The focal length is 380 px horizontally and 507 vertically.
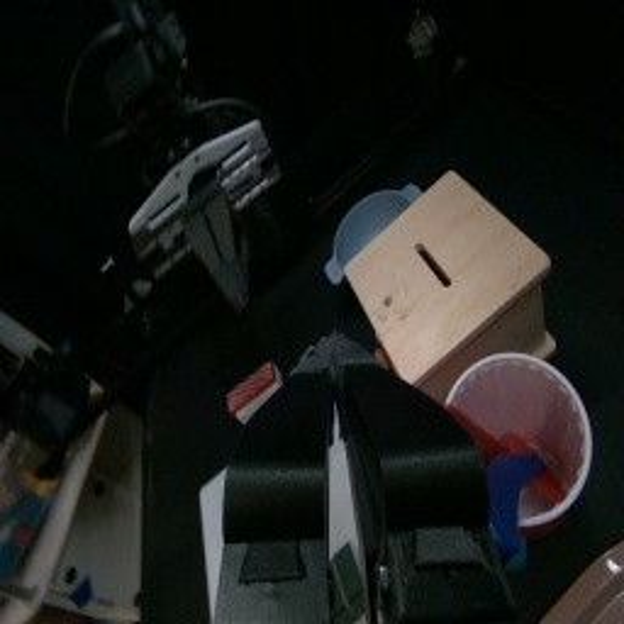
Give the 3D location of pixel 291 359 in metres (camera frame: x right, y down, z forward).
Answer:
(-0.034, 0.051, 0.556)

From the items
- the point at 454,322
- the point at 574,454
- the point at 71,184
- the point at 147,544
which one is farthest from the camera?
the point at 71,184

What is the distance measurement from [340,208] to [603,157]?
0.352 meters

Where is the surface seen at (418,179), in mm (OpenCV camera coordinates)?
(155, -150, 571)

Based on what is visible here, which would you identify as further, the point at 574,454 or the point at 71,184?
the point at 71,184

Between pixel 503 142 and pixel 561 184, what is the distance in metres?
0.096

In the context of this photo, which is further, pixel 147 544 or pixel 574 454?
pixel 147 544

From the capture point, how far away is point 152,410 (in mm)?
681

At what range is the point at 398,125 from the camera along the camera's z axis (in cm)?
63.0

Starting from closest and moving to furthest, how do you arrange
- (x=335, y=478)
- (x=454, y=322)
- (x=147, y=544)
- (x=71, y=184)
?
(x=454, y=322) < (x=335, y=478) < (x=147, y=544) < (x=71, y=184)

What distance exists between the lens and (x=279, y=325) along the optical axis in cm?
59.7

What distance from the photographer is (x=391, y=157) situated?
62.0cm

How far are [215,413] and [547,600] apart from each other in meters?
0.453

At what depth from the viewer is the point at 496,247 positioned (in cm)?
33.5

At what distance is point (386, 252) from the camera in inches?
15.73

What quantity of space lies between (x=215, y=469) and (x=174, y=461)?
9.3 centimetres

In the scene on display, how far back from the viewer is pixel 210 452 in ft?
1.861

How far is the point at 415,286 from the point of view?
1.199 ft

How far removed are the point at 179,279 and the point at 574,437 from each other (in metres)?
0.717

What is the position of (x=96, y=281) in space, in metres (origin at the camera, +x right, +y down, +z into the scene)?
(-0.475, -0.051, 0.824)

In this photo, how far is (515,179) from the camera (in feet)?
1.570

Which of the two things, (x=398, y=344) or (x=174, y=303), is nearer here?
(x=398, y=344)

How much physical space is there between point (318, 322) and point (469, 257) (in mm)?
255
